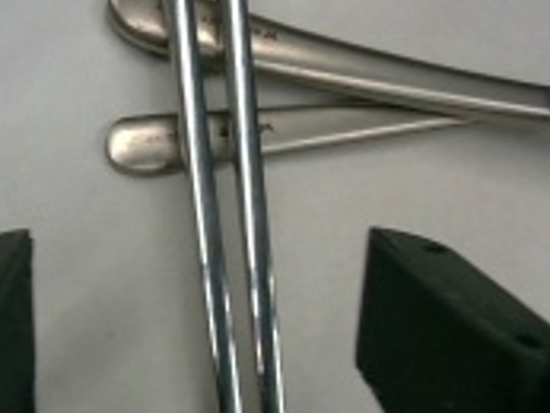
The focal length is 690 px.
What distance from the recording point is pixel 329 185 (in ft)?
0.554

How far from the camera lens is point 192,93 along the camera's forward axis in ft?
0.514

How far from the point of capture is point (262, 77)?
0.545 feet

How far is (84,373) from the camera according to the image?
0.135 m

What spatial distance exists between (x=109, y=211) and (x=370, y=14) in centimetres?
8.8

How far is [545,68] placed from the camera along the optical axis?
0.204 metres

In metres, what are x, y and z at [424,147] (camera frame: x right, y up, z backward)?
(0.036, 0.014, -0.182)

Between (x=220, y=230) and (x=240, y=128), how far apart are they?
0.92 inches

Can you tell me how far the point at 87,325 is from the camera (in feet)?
0.453

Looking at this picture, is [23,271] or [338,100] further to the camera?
[338,100]

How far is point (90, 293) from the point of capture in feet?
0.460

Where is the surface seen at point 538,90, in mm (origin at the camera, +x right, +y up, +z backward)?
(62, 28, -182)

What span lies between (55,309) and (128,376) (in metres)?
0.020

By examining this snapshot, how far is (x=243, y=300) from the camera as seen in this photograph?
0.153 m

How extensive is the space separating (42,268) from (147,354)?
0.093 feet

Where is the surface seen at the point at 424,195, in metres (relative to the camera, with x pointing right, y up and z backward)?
(0.035, 0.003, -0.178)

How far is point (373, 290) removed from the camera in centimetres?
10.3

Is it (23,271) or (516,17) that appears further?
(516,17)

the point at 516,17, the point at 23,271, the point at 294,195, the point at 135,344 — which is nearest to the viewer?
the point at 23,271

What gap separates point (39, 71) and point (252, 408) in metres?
0.087

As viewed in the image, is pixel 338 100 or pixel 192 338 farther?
pixel 338 100

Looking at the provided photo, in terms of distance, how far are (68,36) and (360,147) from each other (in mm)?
75

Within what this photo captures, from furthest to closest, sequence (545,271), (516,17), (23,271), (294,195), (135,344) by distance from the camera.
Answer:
1. (516,17)
2. (545,271)
3. (294,195)
4. (135,344)
5. (23,271)
